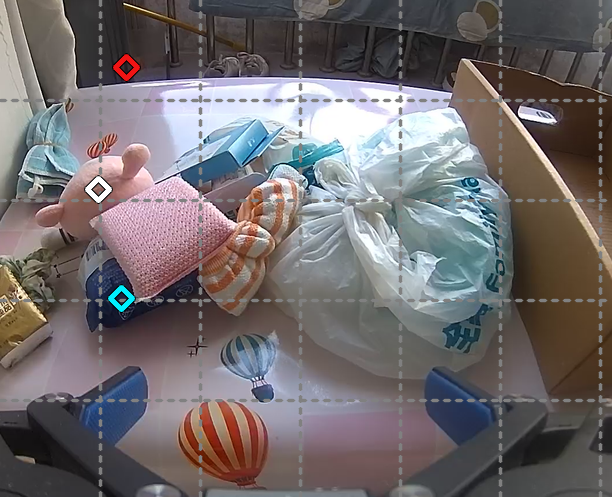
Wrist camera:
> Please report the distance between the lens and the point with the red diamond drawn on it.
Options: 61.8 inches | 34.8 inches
34.8 inches
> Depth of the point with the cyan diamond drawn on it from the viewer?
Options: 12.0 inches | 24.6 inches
12.0 inches
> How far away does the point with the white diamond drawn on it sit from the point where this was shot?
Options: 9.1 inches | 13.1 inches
13.1 inches
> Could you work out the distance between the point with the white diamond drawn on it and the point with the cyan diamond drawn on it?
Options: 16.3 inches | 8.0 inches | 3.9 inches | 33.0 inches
3.9 inches
